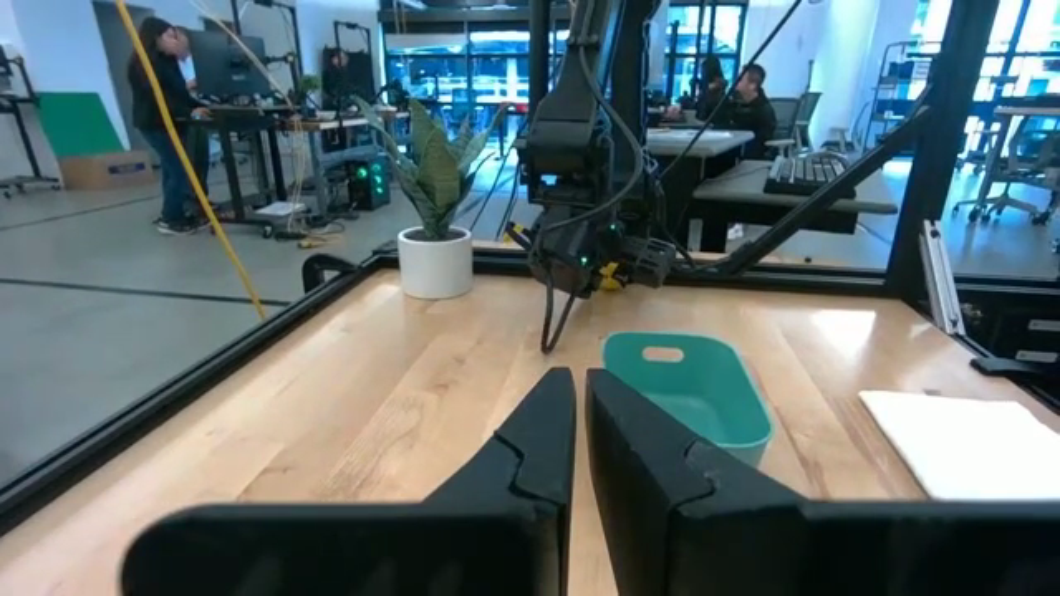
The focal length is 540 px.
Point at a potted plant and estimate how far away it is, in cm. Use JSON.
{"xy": [433, 171], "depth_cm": 63.2}
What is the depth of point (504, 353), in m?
0.54
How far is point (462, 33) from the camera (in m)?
4.16
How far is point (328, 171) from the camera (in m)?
4.45
